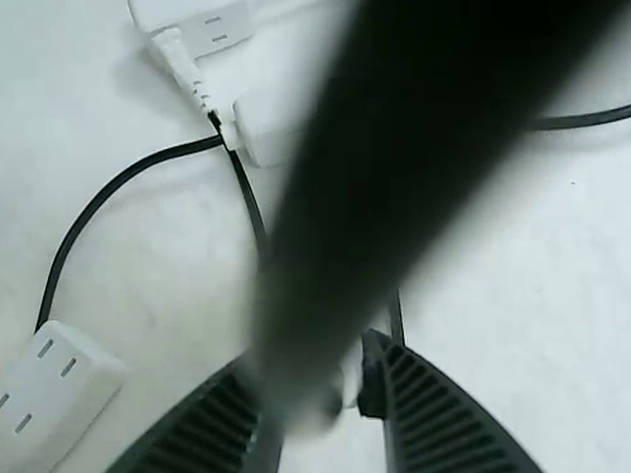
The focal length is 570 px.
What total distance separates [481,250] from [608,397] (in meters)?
0.068

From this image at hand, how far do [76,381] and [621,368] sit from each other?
185 millimetres

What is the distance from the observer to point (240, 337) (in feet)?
0.694

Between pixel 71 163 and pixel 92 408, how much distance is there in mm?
106

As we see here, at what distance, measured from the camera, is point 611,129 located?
0.742 ft

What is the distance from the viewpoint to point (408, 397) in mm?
104

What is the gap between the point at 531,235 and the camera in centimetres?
21.3

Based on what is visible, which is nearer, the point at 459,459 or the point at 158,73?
the point at 459,459

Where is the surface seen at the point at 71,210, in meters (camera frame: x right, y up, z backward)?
(-0.099, 0.010, -0.241)

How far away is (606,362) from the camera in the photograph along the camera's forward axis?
0.628 feet

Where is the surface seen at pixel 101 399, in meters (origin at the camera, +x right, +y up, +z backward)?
(-0.073, -0.056, -0.200)

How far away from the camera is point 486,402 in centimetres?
19.1

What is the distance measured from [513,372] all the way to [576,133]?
103mm

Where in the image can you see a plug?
(345, 395)

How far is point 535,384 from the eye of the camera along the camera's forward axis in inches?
7.55

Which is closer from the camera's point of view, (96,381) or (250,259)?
(96,381)

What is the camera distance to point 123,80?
10.40 inches

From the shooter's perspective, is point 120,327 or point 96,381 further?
point 120,327
